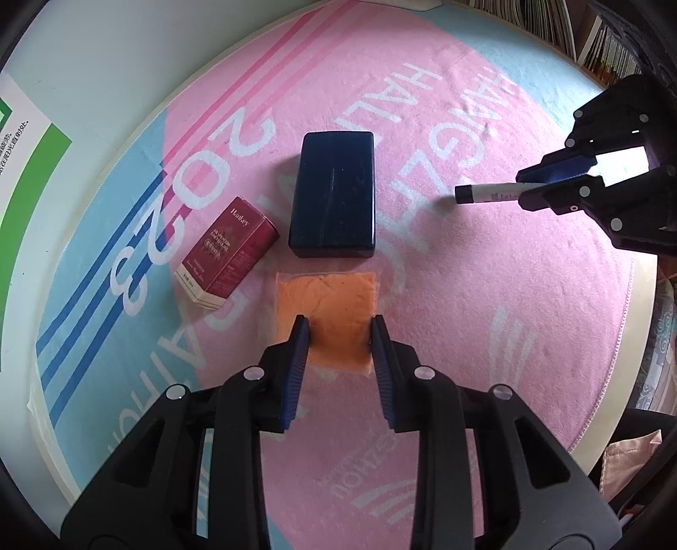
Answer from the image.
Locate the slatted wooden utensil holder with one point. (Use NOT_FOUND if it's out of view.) NOT_FOUND
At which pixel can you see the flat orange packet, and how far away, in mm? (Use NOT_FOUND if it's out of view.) 328,306, 122 millimetres
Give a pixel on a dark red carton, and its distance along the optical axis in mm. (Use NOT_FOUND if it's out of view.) 229,253, 143 millimetres
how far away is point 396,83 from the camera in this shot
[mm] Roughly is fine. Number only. 206
